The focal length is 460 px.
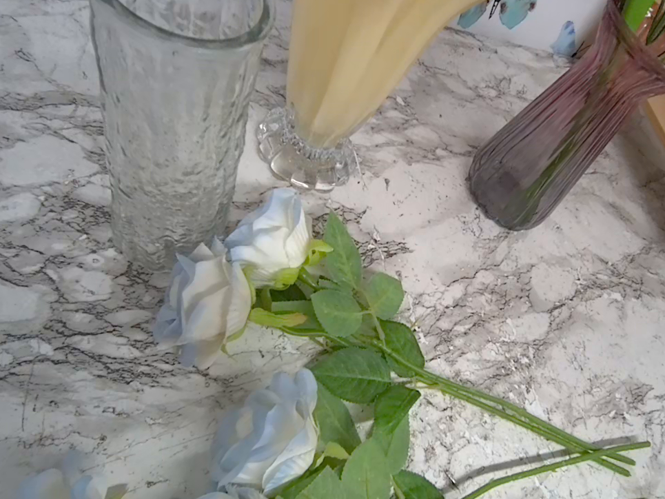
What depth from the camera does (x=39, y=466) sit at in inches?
11.14

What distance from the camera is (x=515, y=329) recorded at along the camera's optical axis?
432mm

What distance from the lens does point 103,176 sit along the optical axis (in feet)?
1.247

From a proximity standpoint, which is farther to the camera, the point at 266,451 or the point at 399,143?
the point at 399,143

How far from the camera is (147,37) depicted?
0.198 meters

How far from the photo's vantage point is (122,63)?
0.215 metres

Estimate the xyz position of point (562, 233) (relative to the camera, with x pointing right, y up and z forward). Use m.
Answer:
(0.276, 0.017, 0.519)

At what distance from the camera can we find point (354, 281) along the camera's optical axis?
0.332 metres

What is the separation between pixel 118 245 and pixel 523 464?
13.94 inches

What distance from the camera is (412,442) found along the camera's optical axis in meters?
0.350

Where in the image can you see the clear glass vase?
(175, 85)

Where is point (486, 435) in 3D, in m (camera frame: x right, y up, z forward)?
(0.132, -0.148, 0.371)

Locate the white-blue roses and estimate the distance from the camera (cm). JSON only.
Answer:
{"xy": [264, 432], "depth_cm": 25.9}

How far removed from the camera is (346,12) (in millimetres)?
275

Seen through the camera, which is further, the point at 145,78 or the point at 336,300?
the point at 336,300

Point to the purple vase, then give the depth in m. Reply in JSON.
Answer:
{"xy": [570, 136], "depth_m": 0.386}

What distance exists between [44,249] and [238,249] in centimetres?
14.1

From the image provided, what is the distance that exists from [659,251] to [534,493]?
393 millimetres

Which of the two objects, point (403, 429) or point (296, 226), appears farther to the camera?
point (403, 429)

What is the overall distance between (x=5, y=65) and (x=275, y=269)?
27.2cm
